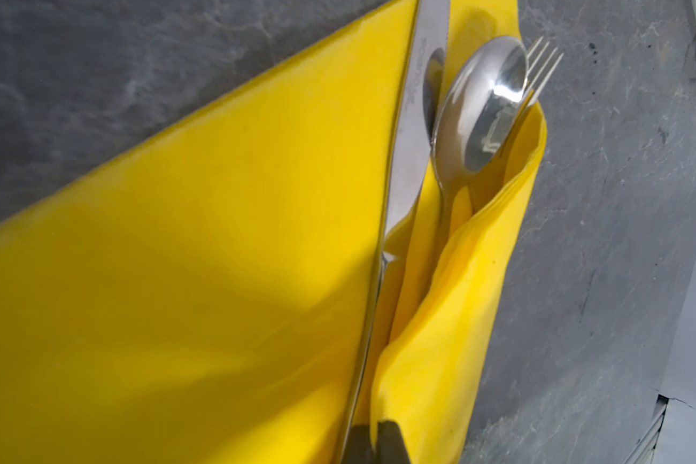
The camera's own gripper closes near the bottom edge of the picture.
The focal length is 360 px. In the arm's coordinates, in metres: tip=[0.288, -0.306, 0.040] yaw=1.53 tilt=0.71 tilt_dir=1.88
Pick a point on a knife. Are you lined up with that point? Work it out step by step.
Knife: at (423, 64)
Where the gripper would land if lowered vertically: (316, 402)
Offset right in the image ≈ 0.037 m
Offset up in the image ≈ 0.094 m
Image right, in the arm's axes = (cos(yaw), sin(yaw)) = (cos(1.53), sin(1.53)) = (0.041, 0.999)
Image up, in the arm's axes = (-sin(yaw), cos(yaw)) = (-0.999, 0.041)
Move = offset right × image right + offset up × image up = 0.037 × (0.041, 0.999) + 0.094 × (-0.999, 0.041) = (-0.092, 0.041) m
New position = tip + move = (0.288, -0.306) + (-0.092, 0.041) = (0.196, -0.265) m
Distance to move = √((-0.092)² + 0.041²) = 0.101 m
Lined up (within 0.02 m)? 0.101 ≥ 0.02, so no
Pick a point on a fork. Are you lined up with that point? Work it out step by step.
Fork: at (544, 64)
Where the gripper would land if lowered vertically: (316, 402)
Offset right in the image ≈ 0.114 m
Offset up in the image ≈ 0.103 m
Image right, in the arm's axes = (cos(yaw), sin(yaw)) = (cos(1.53), sin(1.53)) = (0.041, 0.999)
Image up, in the arm's axes = (-sin(yaw), cos(yaw)) = (-0.999, 0.041)
Move = offset right × image right + offset up × image up = 0.114 × (0.041, 0.999) + 0.103 × (-0.999, 0.041) = (-0.098, 0.118) m
New position = tip + move = (0.288, -0.306) + (-0.098, 0.118) = (0.190, -0.188) m
Distance to move = √((-0.098)² + 0.118²) = 0.153 m
Lined up (within 0.02 m)? 0.153 ≥ 0.02, so no
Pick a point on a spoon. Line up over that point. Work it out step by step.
Spoon: at (478, 102)
Where the gripper would land if lowered vertically: (316, 402)
Offset right in the image ≈ 0.048 m
Offset up in the image ≈ 0.083 m
Image right, in the arm's axes = (cos(yaw), sin(yaw)) = (cos(1.53), sin(1.53)) = (0.041, 0.999)
Image up, in the arm's axes = (-sin(yaw), cos(yaw)) = (-0.999, 0.041)
Move = offset right × image right + offset up × image up = 0.048 × (0.041, 0.999) + 0.083 × (-0.999, 0.041) = (-0.081, 0.051) m
New position = tip + move = (0.288, -0.306) + (-0.081, 0.051) = (0.207, -0.255) m
Distance to move = √((-0.081)² + 0.051²) = 0.096 m
Lined up before moving (within 0.02 m)? 0.096 ≥ 0.02, so no
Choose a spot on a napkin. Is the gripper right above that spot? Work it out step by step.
Napkin: at (124, 340)
Where the gripper would land if lowered vertically: (316, 402)
Offset right in the image ≈ -0.044 m
Offset up in the image ≈ 0.035 m
Image right, in the arm's axes = (cos(yaw), sin(yaw)) = (cos(1.53), sin(1.53)) = (0.041, 0.999)
Image up, in the arm's axes = (-sin(yaw), cos(yaw)) = (-0.999, 0.041)
Move = offset right × image right + offset up × image up = -0.044 × (0.041, 0.999) + 0.035 × (-0.999, 0.041) = (-0.037, -0.043) m
New position = tip + move = (0.288, -0.306) + (-0.037, -0.043) = (0.251, -0.349) m
Distance to move = √((-0.037)² + (-0.043)²) = 0.057 m
Lined up (within 0.02 m)? 0.057 ≥ 0.02, so no
